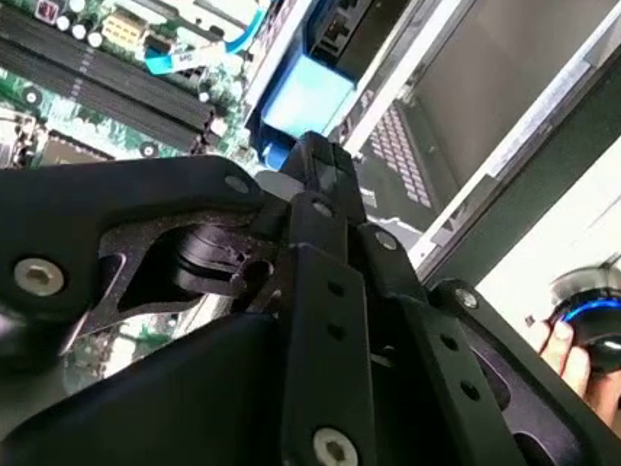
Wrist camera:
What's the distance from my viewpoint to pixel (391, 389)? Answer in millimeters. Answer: 92 millimeters.
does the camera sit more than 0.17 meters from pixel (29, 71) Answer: Yes.
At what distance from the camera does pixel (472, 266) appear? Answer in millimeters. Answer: 212 millimeters.
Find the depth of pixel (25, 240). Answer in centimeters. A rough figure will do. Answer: 7 centimeters.
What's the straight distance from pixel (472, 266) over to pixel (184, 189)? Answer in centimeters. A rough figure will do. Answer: 14 centimeters.
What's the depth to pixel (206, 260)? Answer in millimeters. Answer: 112 millimeters.
